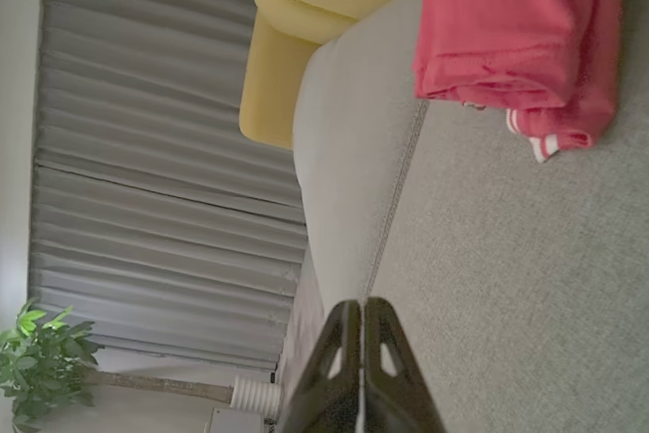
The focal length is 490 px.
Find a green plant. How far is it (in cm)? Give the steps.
Position in the image: (40, 364)
Endpoints: (17, 315), (61, 406)
Apparent size = sqrt((61 - 17)**2 + (406 - 315)**2) = 101 px
Actual size ~ 66.2 cm
Depth = focal length * actual size / apparent size = 490 * 66.2 / 101 = 321.2 cm
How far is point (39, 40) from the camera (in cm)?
313.7
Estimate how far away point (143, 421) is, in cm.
337.3
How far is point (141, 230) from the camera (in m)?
3.74
